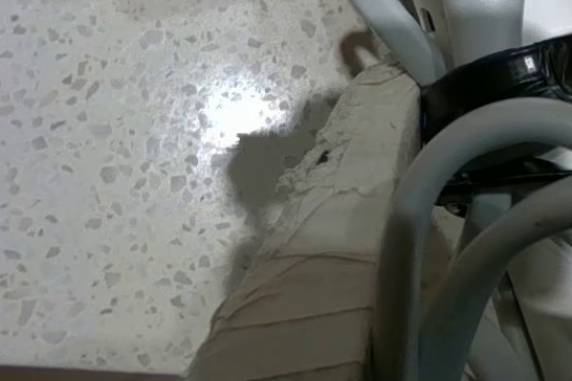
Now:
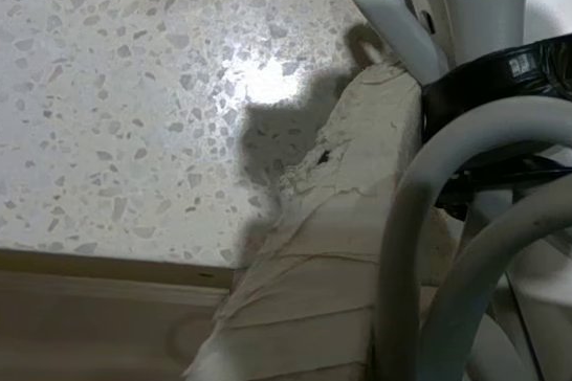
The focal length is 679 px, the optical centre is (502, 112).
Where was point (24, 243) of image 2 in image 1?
out of view
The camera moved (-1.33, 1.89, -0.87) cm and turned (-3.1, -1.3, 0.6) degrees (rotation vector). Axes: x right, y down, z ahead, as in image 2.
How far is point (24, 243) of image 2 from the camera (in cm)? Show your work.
In image 1: out of view, so can't triangulate
Depth by eye: about 20.2 cm
